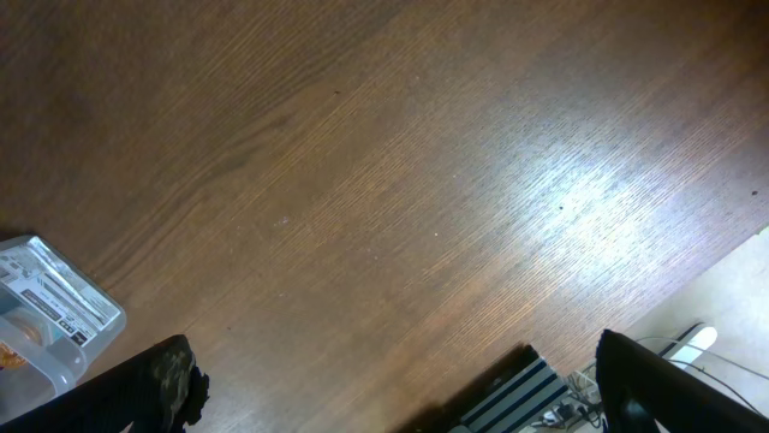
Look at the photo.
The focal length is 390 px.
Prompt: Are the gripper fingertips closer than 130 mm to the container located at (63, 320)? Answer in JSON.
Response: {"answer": false}

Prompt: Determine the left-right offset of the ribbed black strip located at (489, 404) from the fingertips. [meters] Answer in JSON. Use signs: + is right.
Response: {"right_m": 0.109}

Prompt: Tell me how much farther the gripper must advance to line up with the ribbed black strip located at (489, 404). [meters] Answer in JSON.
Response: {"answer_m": 0.208}

